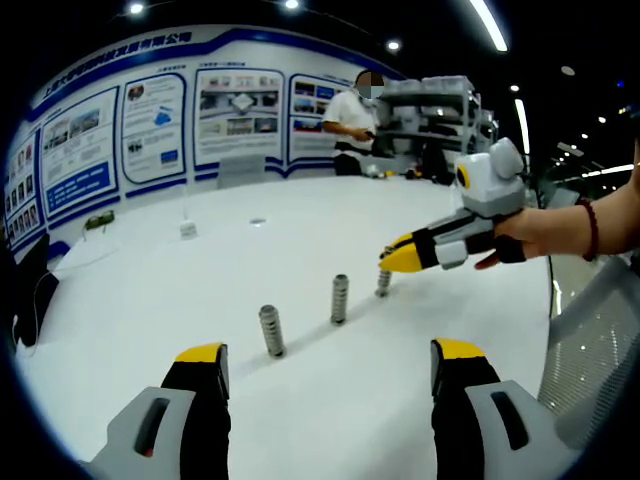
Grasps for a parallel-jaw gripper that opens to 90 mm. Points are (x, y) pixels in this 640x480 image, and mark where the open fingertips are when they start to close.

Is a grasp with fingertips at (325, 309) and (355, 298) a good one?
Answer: Yes

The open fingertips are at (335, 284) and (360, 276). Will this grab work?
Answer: No

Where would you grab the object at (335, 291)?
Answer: [[321, 300], [357, 303]]

